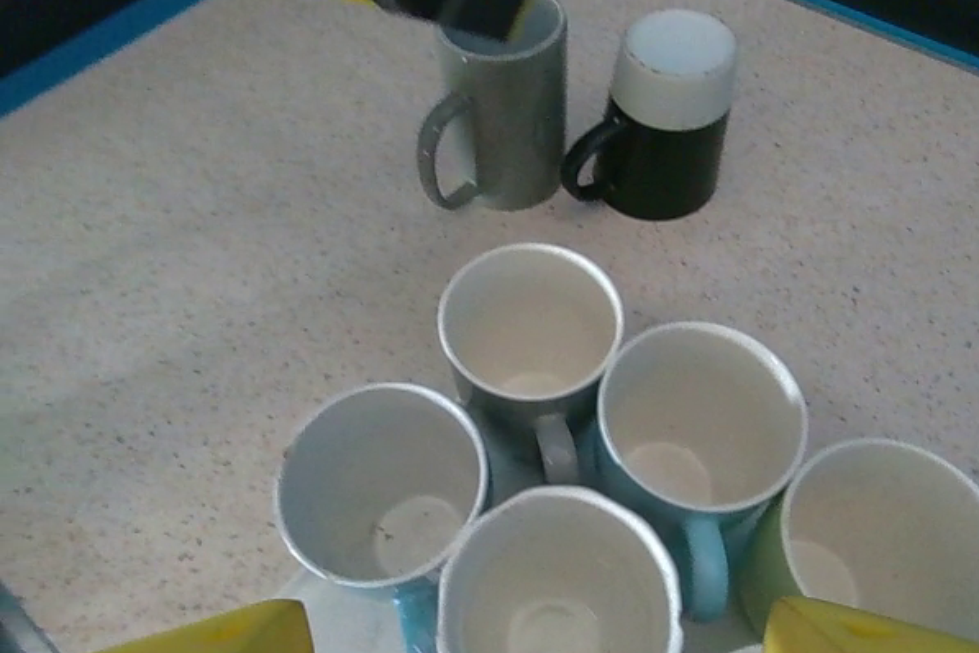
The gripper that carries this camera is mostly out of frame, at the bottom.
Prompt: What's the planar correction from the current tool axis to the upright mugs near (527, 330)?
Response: 3 mm to the left, then 42 mm down.

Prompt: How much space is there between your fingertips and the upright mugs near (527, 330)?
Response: About 237 mm.

